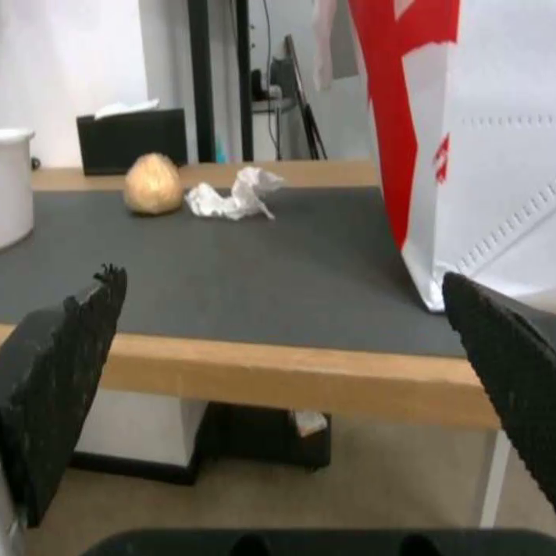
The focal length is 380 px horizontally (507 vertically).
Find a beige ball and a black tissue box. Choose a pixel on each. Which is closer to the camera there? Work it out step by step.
Beige ball: at (153, 192), depth ≈ 50.3 cm
Black tissue box: at (112, 141), depth ≈ 83.3 cm
Compare the depths: 50.3 < 83.3
Closer to the camera: beige ball
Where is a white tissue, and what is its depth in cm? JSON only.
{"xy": [254, 182], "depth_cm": 48.1}
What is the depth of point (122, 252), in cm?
41.5
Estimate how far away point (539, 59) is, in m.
0.22
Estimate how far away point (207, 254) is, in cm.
39.1
